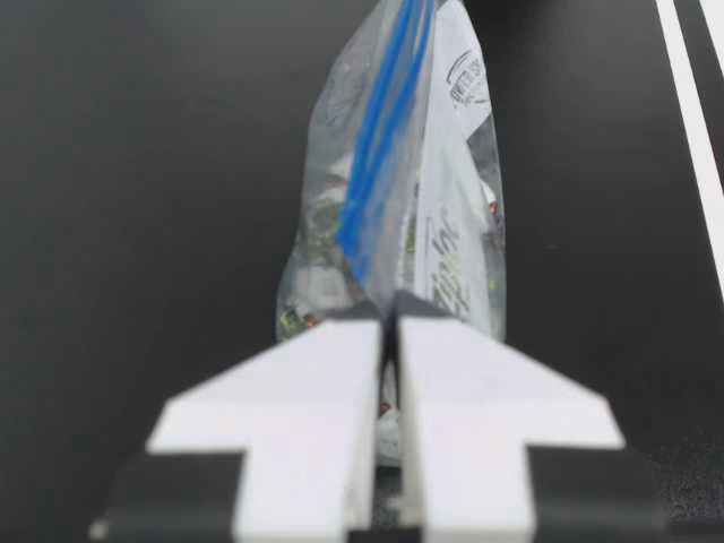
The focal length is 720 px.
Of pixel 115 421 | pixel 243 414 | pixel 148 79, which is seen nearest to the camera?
pixel 243 414

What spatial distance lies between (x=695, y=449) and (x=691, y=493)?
0.02m

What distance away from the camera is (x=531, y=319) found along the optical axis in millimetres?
292

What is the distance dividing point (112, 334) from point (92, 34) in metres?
0.17

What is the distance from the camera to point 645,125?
366mm

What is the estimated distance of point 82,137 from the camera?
321 millimetres

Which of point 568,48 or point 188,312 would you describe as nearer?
point 188,312

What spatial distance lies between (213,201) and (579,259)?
0.16 metres

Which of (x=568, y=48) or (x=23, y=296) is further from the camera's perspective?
(x=568, y=48)

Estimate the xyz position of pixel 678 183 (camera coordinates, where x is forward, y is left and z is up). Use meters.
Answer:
(0.342, -0.139, 0.040)

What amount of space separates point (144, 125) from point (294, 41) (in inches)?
3.54

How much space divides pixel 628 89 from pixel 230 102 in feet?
0.68

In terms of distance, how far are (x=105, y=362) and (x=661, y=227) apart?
240 mm

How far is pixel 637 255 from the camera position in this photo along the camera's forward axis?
31.5cm

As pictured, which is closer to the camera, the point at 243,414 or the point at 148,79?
the point at 243,414

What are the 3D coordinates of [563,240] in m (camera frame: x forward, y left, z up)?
(0.317, -0.079, 0.012)

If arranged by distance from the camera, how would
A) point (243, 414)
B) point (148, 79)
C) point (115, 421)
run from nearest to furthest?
point (243, 414) → point (115, 421) → point (148, 79)

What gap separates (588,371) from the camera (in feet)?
0.92

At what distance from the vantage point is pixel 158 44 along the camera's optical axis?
359mm

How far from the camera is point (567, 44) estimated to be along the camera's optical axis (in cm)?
40.2

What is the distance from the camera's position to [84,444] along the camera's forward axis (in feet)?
0.80

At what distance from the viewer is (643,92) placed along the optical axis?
0.38 m

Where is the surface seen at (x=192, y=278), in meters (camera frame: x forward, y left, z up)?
(0.283, 0.075, -0.004)
